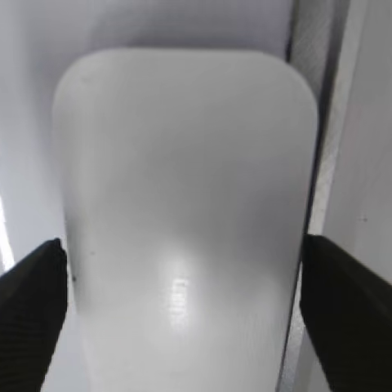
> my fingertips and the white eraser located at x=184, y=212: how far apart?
2.4 cm
